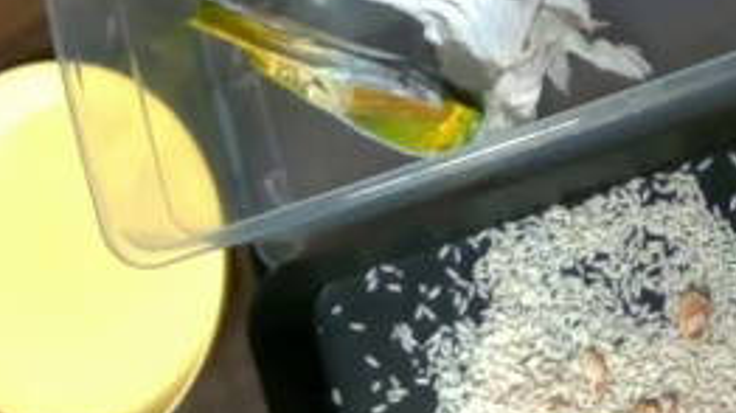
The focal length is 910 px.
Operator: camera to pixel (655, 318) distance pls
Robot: 0.347 meters
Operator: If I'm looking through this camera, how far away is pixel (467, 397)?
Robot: 0.374 meters
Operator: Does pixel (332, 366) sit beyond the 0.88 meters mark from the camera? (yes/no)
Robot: no
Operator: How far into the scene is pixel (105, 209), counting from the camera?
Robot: 0.323 meters
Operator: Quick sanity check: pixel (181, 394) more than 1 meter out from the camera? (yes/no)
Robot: no
